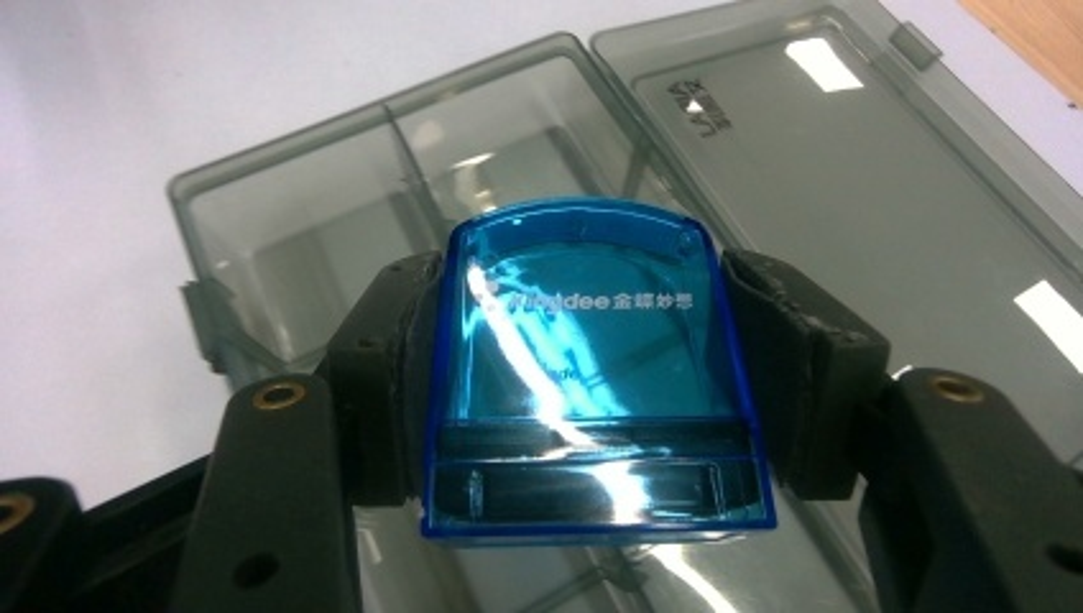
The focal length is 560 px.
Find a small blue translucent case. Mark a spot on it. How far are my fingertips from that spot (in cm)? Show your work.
Where the fingertips would meet: pixel (584, 338), depth: about 11.2 cm
Small blue translucent case: pixel (596, 445), depth: about 8.1 cm
Ahead = object depth - fingertip depth = 8.1 - 11.2 = -3.1 cm
Right of the fingertips: about -0.1 cm
Down from the fingertips: about 1.4 cm
Total distance = sqrt(ahead^2 + right^2 + down^2) = sqrt((-3.1)^2 + (-0.1)^2 + 1.4^2) = 3.4 cm
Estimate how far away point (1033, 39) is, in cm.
25.4
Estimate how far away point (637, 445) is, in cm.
8.1
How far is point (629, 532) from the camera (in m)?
0.076
